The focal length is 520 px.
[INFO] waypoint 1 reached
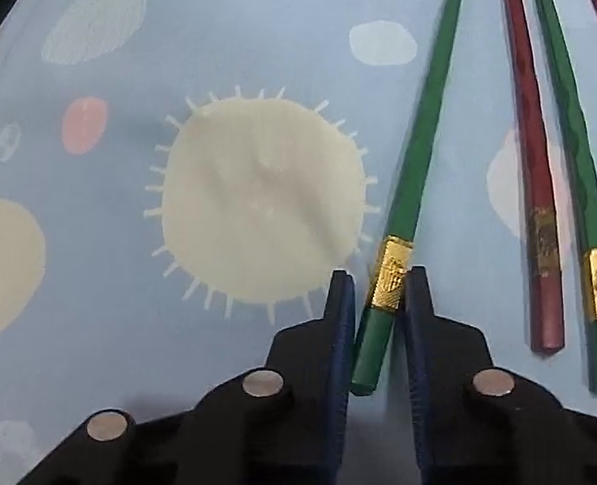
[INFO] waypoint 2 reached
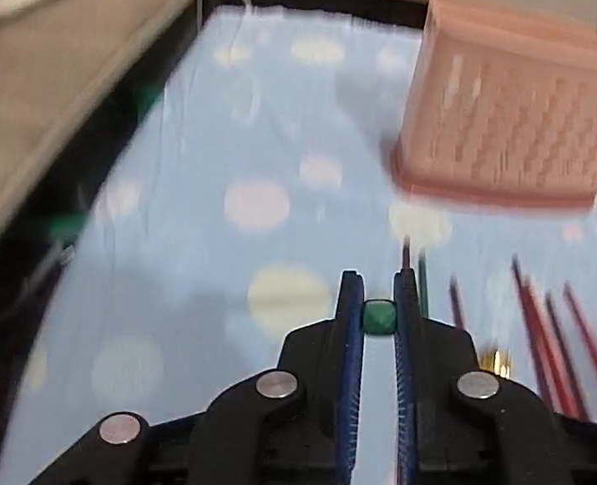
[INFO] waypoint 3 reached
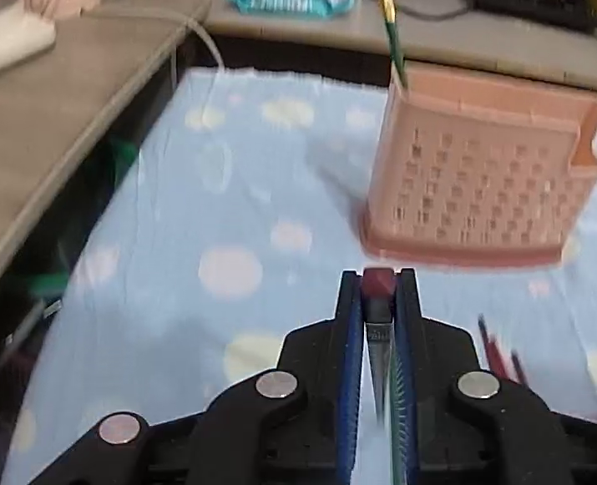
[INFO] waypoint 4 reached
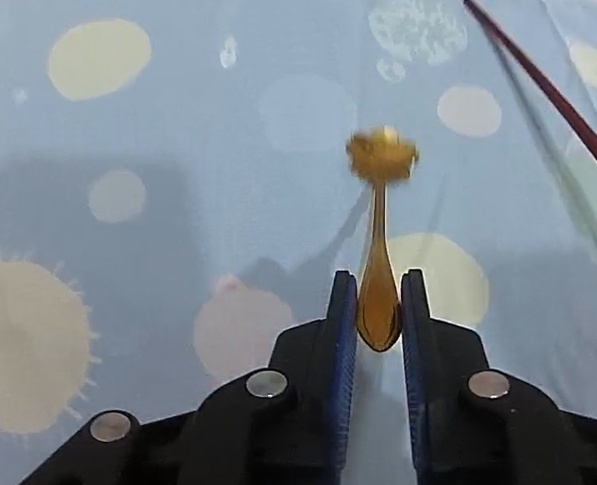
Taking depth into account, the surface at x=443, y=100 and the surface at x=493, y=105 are 2.4 cm apart.
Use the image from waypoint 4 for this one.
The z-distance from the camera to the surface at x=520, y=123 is 21.2 cm.
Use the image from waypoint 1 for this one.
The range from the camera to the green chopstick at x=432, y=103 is 15.2 cm.
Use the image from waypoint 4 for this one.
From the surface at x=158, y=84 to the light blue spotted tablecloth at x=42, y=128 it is 5.6 cm.
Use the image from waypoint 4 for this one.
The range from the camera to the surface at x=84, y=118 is 20.4 cm.
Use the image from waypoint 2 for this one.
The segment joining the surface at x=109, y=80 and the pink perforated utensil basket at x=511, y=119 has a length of 34.0 cm.
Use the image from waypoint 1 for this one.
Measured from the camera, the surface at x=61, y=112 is 16.5 cm away.
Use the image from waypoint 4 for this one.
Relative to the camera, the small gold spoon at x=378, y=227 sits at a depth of 18.5 cm.
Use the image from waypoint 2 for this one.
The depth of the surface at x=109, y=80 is 42.3 cm.
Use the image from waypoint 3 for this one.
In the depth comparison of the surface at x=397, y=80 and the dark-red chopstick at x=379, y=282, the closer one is the dark-red chopstick at x=379, y=282.
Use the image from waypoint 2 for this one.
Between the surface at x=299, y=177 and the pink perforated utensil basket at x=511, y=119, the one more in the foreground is the pink perforated utensil basket at x=511, y=119.
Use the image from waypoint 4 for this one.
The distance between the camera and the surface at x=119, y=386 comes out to 15.9 cm.
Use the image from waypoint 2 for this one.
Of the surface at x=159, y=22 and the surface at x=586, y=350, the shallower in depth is the surface at x=586, y=350.
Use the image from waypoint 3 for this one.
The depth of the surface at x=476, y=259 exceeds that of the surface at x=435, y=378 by 32.8 cm.
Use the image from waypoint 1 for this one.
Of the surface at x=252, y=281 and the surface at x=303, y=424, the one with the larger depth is the surface at x=252, y=281.
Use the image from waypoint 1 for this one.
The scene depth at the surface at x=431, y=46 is 16.1 cm.
